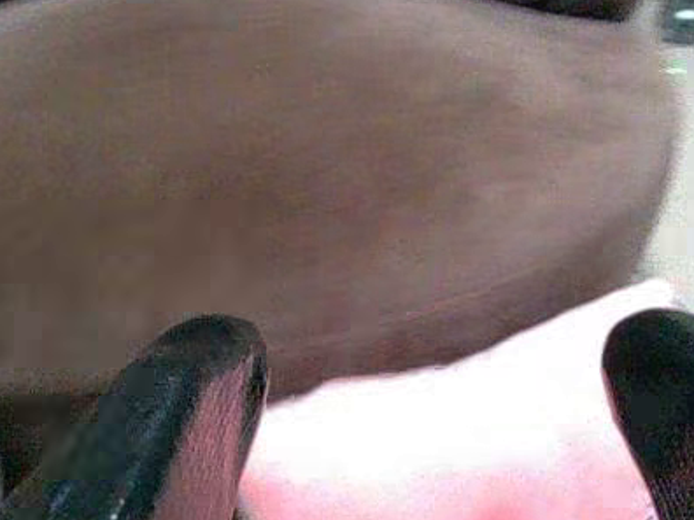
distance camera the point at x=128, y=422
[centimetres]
6.9cm
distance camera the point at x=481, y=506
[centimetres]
35.3cm
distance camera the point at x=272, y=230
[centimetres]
40.4cm
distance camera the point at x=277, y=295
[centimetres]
39.1cm
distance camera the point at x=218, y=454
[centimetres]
8.1cm
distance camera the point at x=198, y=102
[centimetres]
46.9cm
